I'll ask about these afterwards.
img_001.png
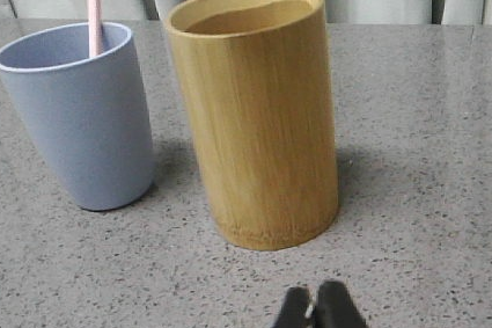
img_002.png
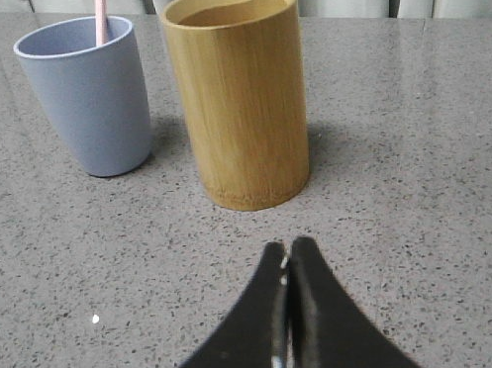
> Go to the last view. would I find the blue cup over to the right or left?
left
